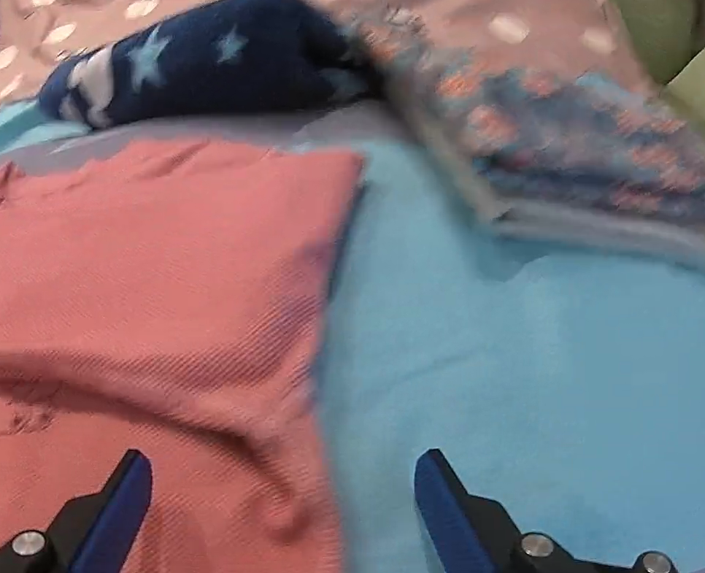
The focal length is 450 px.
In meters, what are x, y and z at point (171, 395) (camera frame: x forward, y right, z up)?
(0.135, -0.059, -0.035)

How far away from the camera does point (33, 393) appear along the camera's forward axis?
0.443 feet

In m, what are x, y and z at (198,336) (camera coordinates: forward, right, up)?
(0.154, -0.055, -0.017)

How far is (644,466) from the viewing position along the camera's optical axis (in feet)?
0.406

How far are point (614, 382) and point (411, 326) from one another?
0.084 metres

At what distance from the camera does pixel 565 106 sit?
20.9cm

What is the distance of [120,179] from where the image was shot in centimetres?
23.3

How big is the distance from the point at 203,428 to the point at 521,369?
0.111 m

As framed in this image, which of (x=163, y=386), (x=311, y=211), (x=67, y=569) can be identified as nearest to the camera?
(x=67, y=569)

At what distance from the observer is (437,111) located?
20.0 cm

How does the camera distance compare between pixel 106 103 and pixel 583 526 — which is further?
pixel 106 103

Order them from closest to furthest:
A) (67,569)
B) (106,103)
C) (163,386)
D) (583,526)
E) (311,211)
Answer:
(67,569)
(583,526)
(163,386)
(311,211)
(106,103)

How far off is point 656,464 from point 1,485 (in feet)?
0.759

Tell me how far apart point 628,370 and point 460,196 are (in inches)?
4.68

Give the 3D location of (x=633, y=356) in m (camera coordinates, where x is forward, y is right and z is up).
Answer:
(0.159, 0.119, -0.025)

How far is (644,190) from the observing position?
209 millimetres

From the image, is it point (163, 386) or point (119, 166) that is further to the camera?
point (119, 166)

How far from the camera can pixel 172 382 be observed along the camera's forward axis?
139 mm

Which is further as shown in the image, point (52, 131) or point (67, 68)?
point (52, 131)

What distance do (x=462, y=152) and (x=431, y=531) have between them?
0.475 feet

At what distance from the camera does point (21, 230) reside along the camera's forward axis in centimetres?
21.3

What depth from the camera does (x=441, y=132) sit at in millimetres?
212

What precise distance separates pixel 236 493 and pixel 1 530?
85 mm
